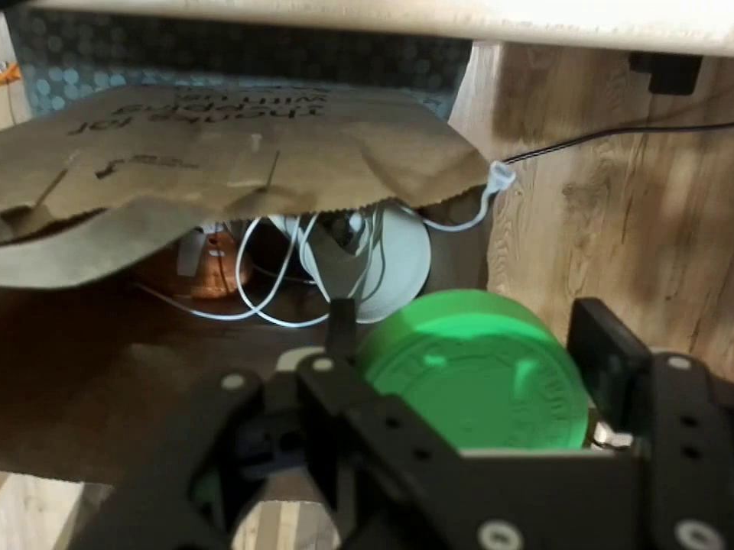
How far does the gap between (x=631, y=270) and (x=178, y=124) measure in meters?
1.11

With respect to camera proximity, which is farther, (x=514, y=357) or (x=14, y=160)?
(x=14, y=160)

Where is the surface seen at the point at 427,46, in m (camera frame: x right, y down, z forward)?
(0.061, -0.230, 0.565)

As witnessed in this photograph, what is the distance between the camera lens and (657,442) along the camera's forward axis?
91 mm

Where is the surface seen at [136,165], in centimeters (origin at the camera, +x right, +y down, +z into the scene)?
(-10.8, -5.1, 26.2)

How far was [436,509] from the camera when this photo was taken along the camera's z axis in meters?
0.07

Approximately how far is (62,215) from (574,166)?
105.5cm

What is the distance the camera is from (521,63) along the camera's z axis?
104.1 cm

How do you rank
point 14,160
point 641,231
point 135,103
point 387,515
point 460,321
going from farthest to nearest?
point 641,231 > point 135,103 > point 14,160 > point 460,321 > point 387,515

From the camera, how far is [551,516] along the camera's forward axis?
83 mm

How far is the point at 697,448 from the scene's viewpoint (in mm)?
90

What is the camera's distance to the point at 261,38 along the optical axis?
537 millimetres

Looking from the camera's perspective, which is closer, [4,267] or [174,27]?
[4,267]

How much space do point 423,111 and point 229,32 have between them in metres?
0.26

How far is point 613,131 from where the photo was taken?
1.09 meters

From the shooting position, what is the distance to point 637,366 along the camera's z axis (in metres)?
0.13

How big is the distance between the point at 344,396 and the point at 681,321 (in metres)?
1.35
